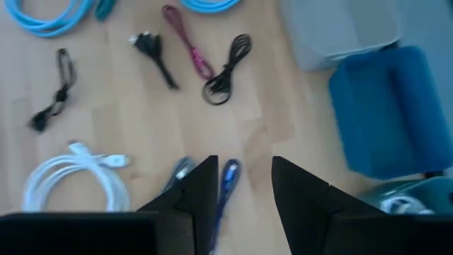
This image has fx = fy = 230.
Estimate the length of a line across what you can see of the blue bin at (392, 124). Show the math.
True size ~ 19.3 cm
Opposite edges: (374, 52), (405, 175)
Apparent size = sqrt((405 - 374)**2 + (175 - 52)**2) = 127 px
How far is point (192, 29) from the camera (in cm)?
41.1
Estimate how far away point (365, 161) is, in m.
0.323
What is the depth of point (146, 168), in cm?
37.0
